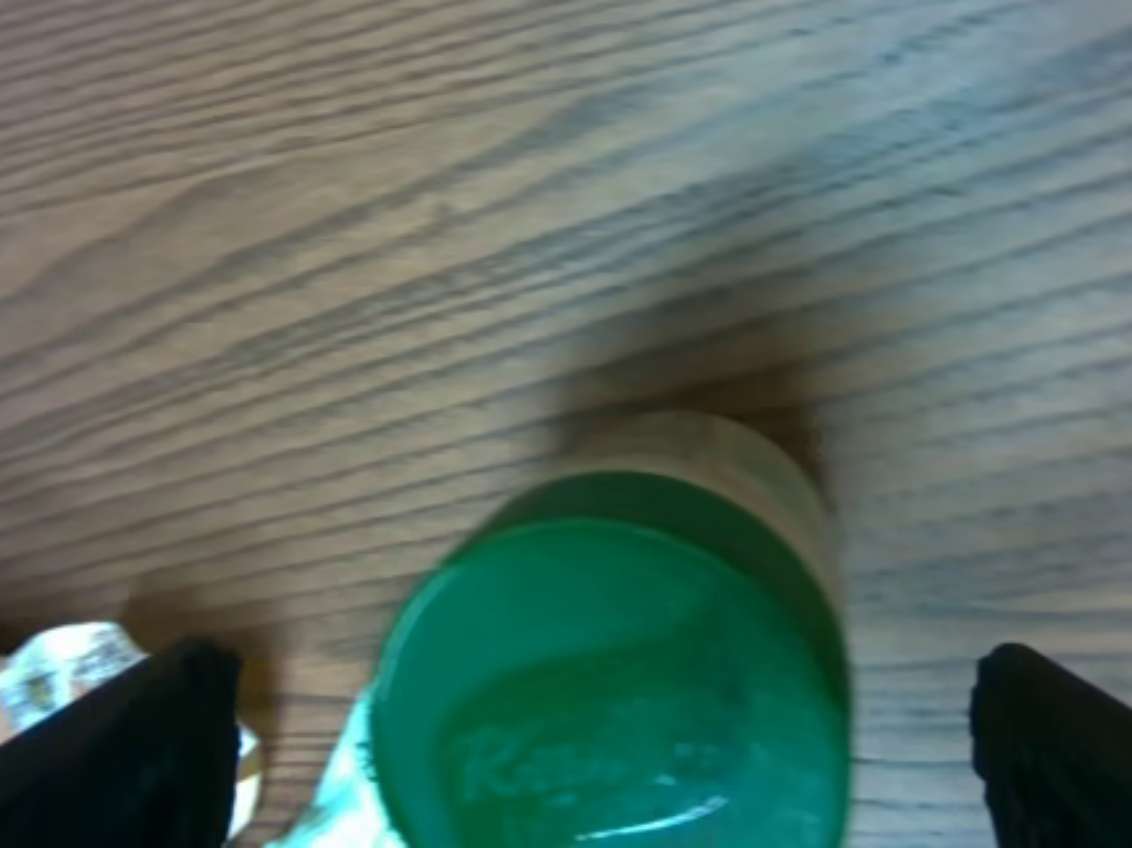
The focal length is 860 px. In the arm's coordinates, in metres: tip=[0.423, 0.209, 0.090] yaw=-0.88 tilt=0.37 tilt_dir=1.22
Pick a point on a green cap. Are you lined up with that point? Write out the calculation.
Green cap: pixel (613, 676)
Going straight down, the gripper lands at: (641, 643)
Error right in the image ≈ -0.003 m
Error up in the image ≈ -0.005 m
Image right, in the arm's axes = (cos(yaw), sin(yaw)) = (cos(-0.88), sin(-0.88)) = (0.637, -0.771)
Image up, in the arm's axes = (-sin(yaw), cos(yaw)) = (0.771, 0.637)
Move = error right × image right + error up × image up = -0.003 × (0.637, -0.771) + (-0.005) × (0.771, 0.637) = (-0.006, -0.001) m
Target = tip + move = (0.423, 0.209) + (-0.006, -0.001) = (0.417, 0.208) m
Length of the move = √((-0.006)² + (-0.001)²) = 0.006 m
Lined up (within 0.02 m)? 0.006 < 0.02, so yes
